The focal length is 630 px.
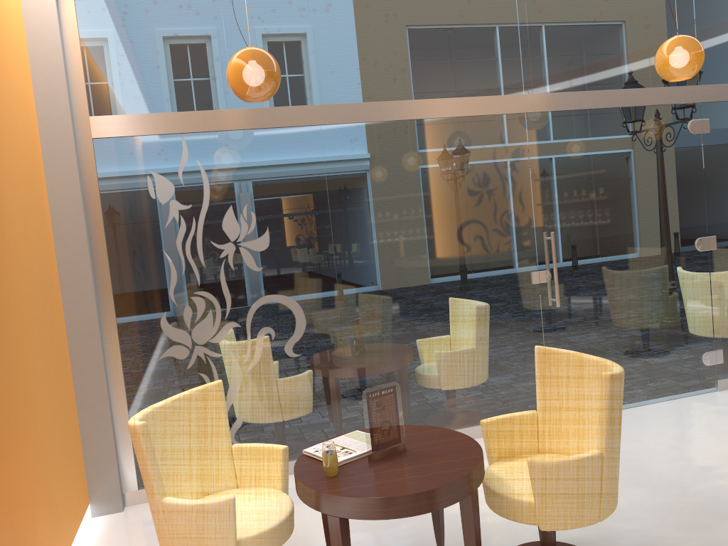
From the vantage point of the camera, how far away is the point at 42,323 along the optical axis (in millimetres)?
3545

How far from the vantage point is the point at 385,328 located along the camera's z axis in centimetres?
473

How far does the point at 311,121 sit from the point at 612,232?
2623 millimetres

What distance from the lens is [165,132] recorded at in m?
4.27

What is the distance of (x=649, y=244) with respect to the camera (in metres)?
5.28

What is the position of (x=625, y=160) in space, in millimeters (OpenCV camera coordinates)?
(2153, -926, 5182)

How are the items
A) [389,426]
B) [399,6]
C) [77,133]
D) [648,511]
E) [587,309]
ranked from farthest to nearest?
1. [587,309]
2. [399,6]
3. [77,133]
4. [648,511]
5. [389,426]

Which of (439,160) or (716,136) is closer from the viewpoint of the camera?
(439,160)

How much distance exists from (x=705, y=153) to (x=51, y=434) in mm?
5358

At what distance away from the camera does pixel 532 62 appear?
4.93 m

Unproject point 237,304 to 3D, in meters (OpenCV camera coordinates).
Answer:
(-0.90, 0.22, 4.45)

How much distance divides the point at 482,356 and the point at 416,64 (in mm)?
2286

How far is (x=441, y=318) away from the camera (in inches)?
191

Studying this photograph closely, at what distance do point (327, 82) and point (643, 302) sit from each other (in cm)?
316

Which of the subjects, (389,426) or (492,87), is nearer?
(389,426)

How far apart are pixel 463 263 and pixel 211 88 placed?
2.24 metres

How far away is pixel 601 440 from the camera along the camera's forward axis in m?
2.74

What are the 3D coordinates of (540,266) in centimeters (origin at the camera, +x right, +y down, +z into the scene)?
(141, -5, 503)

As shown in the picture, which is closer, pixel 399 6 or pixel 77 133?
pixel 77 133

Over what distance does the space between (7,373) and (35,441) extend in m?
0.49

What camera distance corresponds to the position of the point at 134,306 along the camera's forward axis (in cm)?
428

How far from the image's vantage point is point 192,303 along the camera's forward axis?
437 centimetres

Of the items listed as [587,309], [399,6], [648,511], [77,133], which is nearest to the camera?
[648,511]
